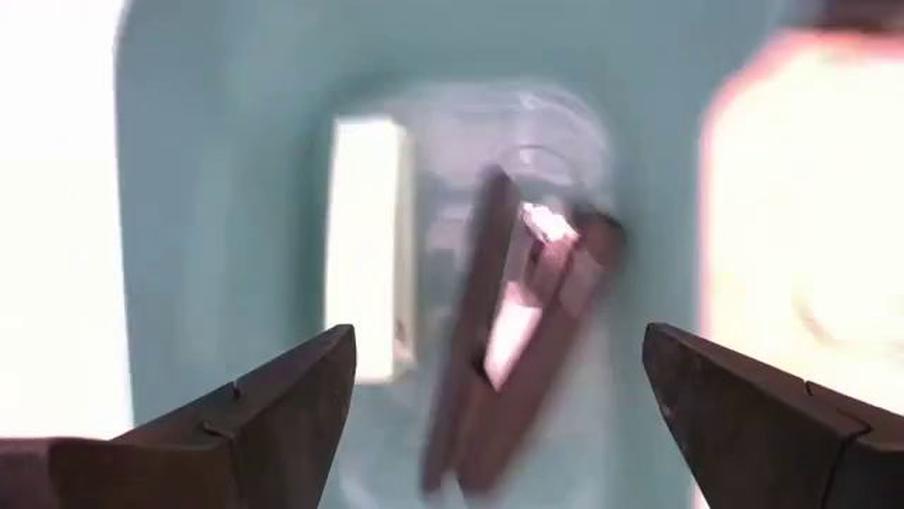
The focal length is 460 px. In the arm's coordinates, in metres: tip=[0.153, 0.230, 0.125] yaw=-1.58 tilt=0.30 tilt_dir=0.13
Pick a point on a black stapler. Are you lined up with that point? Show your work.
Black stapler: pixel (544, 256)
Spot straight below the gripper: (487, 288)
Gap right in the image ≈ 0.025 m
Gap up in the image ≈ 0.015 m
Image right, in the arm's axes = (cos(yaw), sin(yaw)) = (cos(-1.58), sin(-1.58)) = (-0.009, -1.000)
Image up, in the arm's axes = (-sin(yaw), cos(yaw)) = (1.000, -0.009)
Move = gap right · image right + gap up · image up = 0.025 · (-0.009, -1.000) + 0.015 · (1.000, -0.009) = (0.015, -0.025) m
New position = tip + move = (0.153, 0.230) + (0.015, -0.025) = (0.168, 0.205) m
Distance to move = √(0.015² + (-0.025)²) = 0.029 m
Lined up (within 0.02 m)? 0.029 ≥ 0.02, so no
